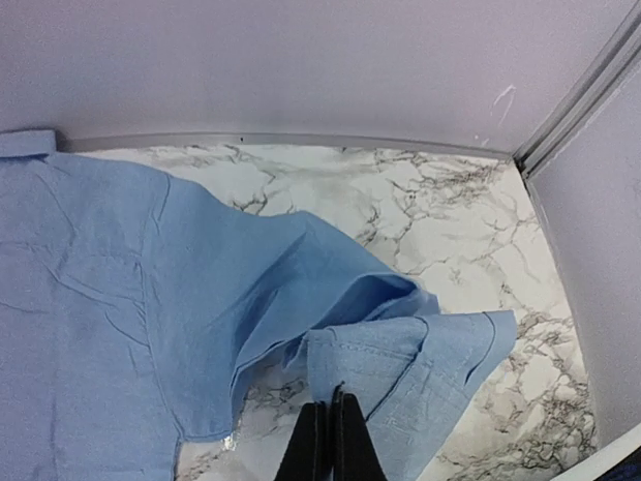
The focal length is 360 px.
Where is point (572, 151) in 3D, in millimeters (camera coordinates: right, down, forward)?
(332, -116, 379)

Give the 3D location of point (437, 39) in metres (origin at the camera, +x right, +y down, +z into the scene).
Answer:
(0.107, -0.181, 0.277)

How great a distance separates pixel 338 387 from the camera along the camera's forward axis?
0.098m

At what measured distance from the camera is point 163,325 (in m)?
0.245

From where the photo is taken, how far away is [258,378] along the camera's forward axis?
244mm

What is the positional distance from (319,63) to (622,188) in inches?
14.32

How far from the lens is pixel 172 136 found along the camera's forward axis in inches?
12.99

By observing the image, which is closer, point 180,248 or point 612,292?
point 180,248

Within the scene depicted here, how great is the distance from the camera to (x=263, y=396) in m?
0.238

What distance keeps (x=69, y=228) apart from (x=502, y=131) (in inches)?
19.11

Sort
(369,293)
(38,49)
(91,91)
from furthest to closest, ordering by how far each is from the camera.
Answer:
(91,91), (38,49), (369,293)

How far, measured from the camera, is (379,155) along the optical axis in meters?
0.367

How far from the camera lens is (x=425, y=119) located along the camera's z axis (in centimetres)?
37.1

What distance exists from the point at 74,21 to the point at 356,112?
28.3 cm

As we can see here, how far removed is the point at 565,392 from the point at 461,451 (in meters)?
0.138

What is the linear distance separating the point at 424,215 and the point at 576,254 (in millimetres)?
233

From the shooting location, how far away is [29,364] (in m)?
0.203

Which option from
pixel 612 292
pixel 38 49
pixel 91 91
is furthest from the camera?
pixel 612 292

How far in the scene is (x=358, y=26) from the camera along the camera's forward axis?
0.857 feet

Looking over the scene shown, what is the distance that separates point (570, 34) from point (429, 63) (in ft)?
0.543

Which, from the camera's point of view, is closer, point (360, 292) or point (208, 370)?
point (360, 292)

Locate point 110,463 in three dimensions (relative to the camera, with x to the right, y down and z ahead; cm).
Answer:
(-14.9, 16.0, 18.9)
